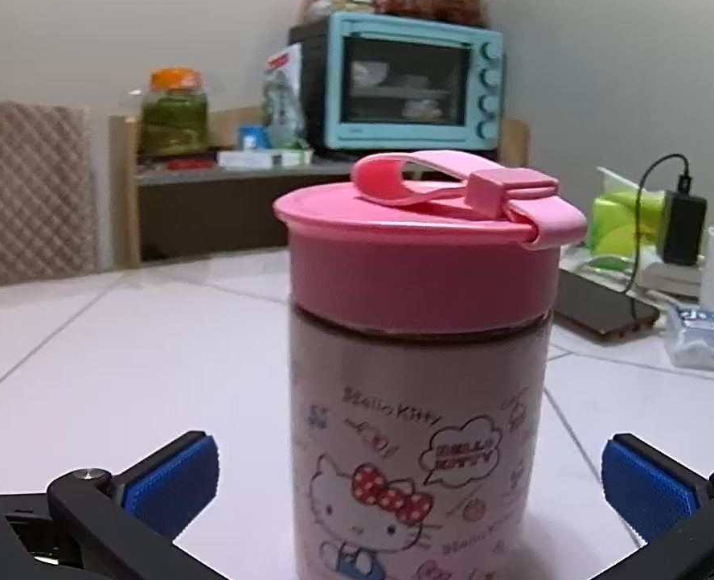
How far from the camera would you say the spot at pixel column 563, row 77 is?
Estimated at 122.5 centimetres.

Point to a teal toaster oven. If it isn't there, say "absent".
column 404, row 91

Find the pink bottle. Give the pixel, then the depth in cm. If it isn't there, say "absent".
column 417, row 445, 16.7 centimetres

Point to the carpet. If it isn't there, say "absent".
absent

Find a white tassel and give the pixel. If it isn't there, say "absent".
absent

